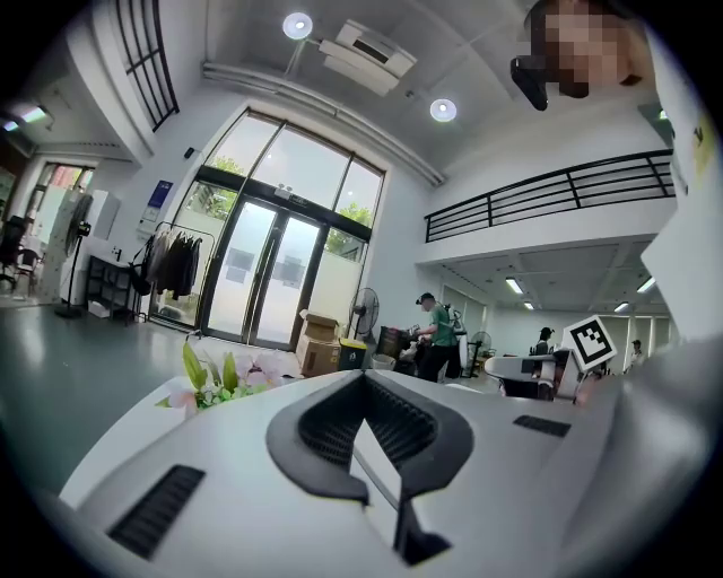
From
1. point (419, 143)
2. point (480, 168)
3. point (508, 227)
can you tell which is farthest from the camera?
point (419, 143)

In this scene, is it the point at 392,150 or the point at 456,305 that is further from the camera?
the point at 456,305

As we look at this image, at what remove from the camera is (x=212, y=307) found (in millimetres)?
2161

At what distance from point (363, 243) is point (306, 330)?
2072 mm

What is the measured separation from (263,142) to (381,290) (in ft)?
12.34

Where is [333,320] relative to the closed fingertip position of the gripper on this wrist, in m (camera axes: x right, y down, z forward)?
(-0.440, 0.440, 2.487)

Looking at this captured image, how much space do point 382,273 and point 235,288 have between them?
260.4 cm

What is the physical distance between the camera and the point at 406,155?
336.8 centimetres

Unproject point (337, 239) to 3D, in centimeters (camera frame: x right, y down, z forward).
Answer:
(-47.2, -93.6, 320.4)

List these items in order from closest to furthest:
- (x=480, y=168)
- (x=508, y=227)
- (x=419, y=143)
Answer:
(x=508, y=227), (x=480, y=168), (x=419, y=143)

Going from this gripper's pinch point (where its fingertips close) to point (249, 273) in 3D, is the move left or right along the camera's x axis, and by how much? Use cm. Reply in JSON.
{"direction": "left", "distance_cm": 181.2}

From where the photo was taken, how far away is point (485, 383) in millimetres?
3665

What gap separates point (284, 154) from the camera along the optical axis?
265.1 cm

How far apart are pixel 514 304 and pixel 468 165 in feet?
16.98

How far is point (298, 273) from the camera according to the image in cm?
284.9

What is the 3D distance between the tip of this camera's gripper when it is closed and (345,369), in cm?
243.2

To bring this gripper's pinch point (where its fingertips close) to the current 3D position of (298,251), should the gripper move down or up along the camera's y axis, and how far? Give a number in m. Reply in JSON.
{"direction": "up", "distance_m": 0.705}

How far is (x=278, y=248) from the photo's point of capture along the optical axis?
8.762 feet

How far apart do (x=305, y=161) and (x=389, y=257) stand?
2.60 metres

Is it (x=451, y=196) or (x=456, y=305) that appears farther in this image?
(x=456, y=305)

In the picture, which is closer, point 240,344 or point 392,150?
point 240,344

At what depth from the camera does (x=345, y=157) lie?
328.5 centimetres

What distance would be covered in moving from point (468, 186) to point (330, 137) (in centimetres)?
323.3

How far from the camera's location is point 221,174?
209.8 centimetres

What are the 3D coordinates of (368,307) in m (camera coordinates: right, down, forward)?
(0.131, 0.358, 3.127)

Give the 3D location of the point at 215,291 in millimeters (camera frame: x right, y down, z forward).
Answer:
(-2279, 55, 2183)

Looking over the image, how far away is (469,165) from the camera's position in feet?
10.32
